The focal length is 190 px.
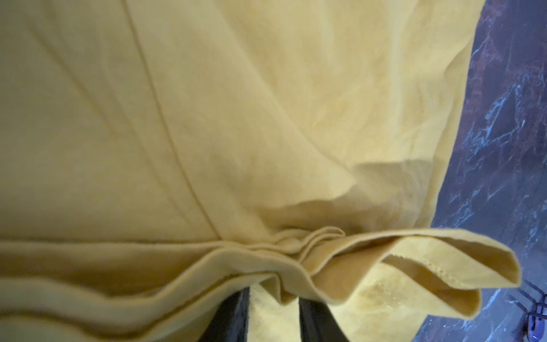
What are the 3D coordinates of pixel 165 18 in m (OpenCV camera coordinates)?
(-0.036, -0.048, 0.065)

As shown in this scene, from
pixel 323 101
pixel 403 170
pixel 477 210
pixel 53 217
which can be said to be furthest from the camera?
pixel 477 210

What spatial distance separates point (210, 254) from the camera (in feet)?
0.255

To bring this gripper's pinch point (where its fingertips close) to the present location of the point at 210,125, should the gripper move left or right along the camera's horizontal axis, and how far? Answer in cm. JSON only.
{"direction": "left", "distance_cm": 2.4}

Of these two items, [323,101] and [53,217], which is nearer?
[53,217]

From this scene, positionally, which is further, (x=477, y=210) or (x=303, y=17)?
(x=477, y=210)

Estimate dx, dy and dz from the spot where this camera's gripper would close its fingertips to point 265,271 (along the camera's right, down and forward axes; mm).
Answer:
(-2, -8, -8)

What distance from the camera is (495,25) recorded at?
141mm

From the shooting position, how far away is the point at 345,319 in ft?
0.407

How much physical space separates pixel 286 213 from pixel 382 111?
0.245 feet

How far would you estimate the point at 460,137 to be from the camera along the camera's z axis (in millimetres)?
153

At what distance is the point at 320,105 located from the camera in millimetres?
95

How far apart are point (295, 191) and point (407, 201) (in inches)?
3.32

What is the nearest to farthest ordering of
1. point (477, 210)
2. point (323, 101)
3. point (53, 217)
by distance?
point (53, 217) → point (323, 101) → point (477, 210)

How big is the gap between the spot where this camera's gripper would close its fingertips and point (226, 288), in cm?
2.4

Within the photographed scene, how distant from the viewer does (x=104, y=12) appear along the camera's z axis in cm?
6.0

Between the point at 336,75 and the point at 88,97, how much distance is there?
0.100 meters

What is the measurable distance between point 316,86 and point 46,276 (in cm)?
12.3

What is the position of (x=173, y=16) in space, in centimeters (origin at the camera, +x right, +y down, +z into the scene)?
(-3.4, -4.9, 6.6)

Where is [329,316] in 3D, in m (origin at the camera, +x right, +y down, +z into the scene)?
(0.019, 0.046, 0.065)

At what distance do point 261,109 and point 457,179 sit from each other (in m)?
0.185

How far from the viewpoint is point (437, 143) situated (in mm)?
134

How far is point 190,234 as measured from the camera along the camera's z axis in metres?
0.080

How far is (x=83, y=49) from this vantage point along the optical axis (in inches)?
2.38

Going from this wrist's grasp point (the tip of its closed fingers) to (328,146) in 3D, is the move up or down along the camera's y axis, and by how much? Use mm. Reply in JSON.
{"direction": "up", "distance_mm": 62}

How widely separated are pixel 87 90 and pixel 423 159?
17.6 cm

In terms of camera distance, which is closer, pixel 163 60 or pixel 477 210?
pixel 163 60
